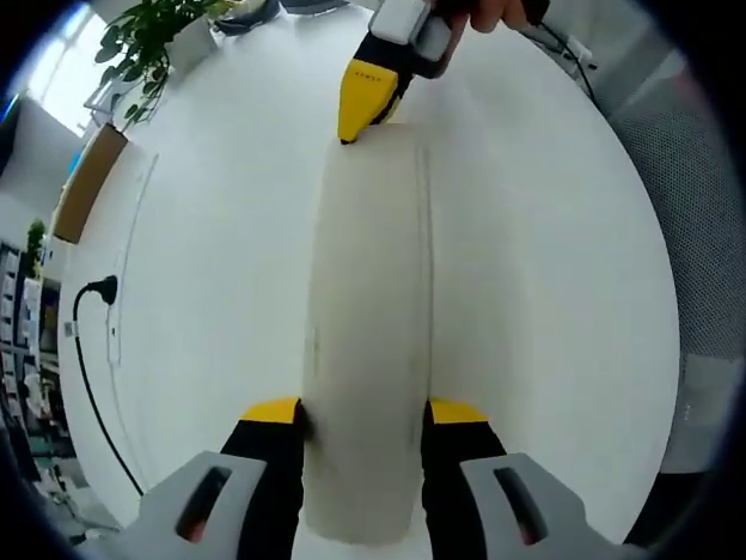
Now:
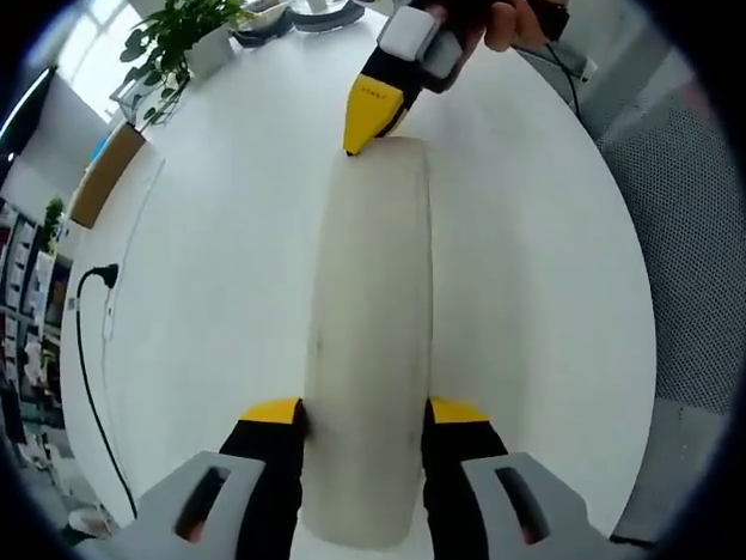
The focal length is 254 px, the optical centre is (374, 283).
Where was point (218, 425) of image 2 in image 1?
hidden
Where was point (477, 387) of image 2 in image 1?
[569, 352]
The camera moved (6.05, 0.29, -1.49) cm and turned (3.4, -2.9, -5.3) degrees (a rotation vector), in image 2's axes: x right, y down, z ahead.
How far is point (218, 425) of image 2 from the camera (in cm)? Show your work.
Match in image 1: hidden, so can't triangulate
Depth by eye ≈ 13.5 cm
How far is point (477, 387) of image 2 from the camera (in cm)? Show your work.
Match in image 1: (569, 352)
Lens distortion: too large to triangulate
Depth by eye ≈ 11.8 cm
